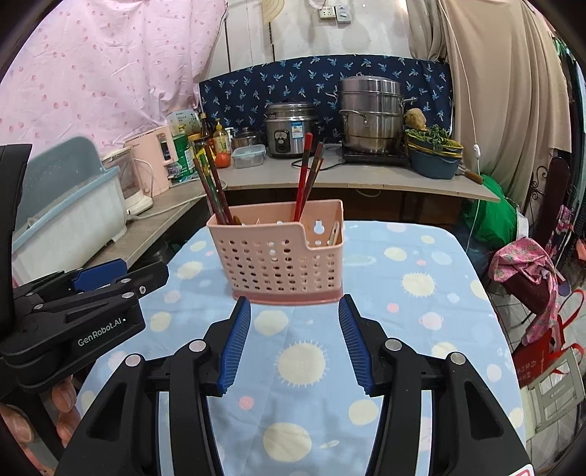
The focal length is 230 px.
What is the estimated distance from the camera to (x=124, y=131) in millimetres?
647

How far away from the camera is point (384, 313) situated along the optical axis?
315mm

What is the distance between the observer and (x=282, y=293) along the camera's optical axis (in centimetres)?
34.7

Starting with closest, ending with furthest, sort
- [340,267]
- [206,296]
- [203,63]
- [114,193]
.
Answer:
[340,267] → [206,296] → [114,193] → [203,63]

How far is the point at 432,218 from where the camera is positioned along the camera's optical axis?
80.9cm

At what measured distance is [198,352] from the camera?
0.229 feet

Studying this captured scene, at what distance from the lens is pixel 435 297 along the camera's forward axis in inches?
12.61

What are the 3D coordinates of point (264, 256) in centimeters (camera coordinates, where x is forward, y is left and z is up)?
(30.8, 4.1, -1.4)

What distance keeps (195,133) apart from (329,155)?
791 millimetres

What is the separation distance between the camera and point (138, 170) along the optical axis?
629mm

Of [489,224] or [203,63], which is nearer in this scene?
[489,224]

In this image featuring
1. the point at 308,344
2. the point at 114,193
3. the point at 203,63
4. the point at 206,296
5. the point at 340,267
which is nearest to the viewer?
the point at 308,344

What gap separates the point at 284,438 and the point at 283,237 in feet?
0.810

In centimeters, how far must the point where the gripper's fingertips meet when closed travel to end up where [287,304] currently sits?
23.1

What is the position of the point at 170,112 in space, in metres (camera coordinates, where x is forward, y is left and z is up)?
(0.951, 0.678, 0.730)

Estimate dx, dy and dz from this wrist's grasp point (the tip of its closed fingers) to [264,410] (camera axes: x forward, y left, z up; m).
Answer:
(0.088, 0.036, -0.159)

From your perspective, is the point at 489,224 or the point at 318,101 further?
the point at 318,101

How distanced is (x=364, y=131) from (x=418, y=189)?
31.7 centimetres

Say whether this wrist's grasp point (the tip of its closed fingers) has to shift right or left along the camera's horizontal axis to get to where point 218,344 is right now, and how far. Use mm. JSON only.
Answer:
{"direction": "left", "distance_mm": 31}

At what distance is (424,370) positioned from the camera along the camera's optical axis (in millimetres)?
63

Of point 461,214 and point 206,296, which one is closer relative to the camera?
point 206,296

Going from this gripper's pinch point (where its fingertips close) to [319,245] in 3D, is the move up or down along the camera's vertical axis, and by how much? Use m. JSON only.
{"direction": "up", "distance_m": 0.038}

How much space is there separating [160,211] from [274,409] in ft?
1.974

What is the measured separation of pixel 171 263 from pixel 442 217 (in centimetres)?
97.6

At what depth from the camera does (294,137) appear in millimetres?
911

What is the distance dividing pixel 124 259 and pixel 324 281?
0.422m

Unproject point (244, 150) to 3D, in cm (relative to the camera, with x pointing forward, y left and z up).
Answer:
(95.5, 22.7, 43.7)
